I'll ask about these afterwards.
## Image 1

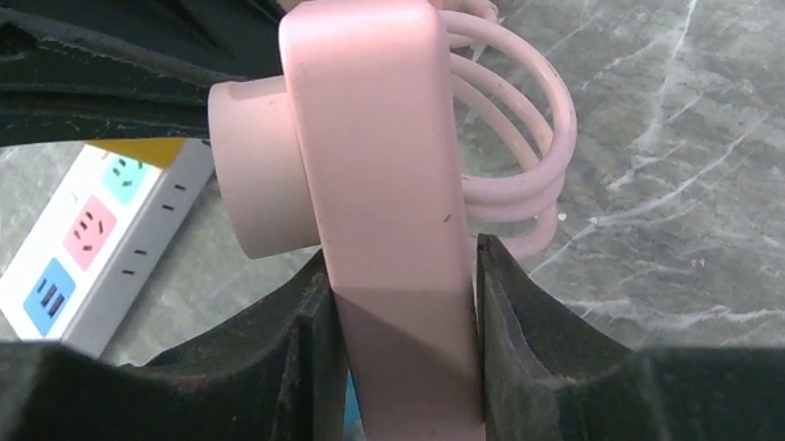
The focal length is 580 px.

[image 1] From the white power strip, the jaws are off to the right as seen in the photo.
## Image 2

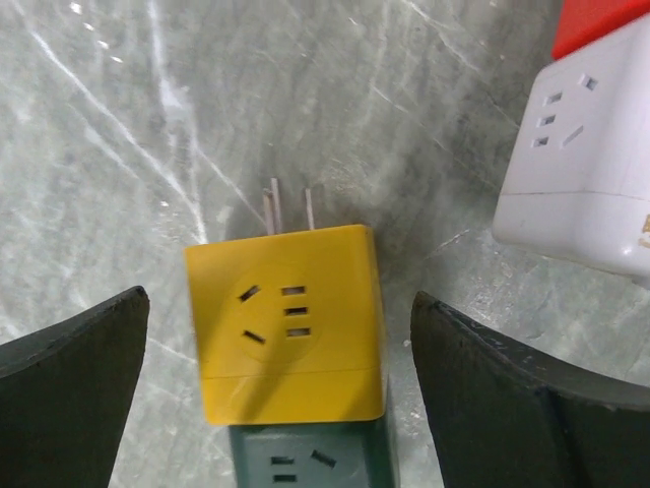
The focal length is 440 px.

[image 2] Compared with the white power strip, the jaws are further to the left in the image.
